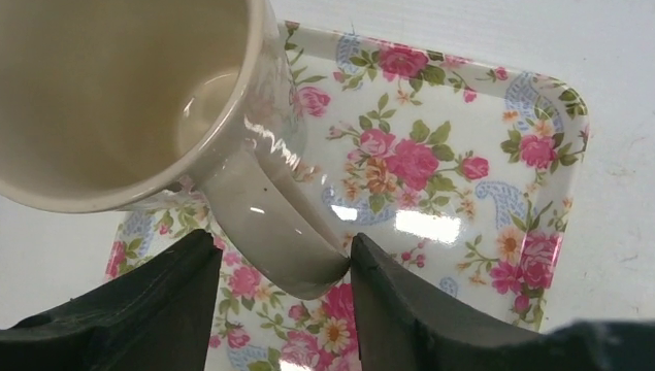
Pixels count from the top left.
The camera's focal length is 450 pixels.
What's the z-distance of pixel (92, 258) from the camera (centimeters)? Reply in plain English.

The estimated depth of pixel (92, 258) from the camera is 24.9 cm.

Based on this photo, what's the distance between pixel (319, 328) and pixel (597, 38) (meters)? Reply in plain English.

The vector from pixel (319, 328) to pixel (597, 38) has a length of 0.203 m.

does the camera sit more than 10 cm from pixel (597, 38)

Yes

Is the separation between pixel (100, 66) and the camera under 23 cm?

Yes

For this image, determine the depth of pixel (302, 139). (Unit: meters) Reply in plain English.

Pixel (302, 139) has a depth from the camera of 0.235 m.

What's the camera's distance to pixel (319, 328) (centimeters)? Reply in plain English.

The estimated depth of pixel (319, 328) from the camera is 23.1 cm.

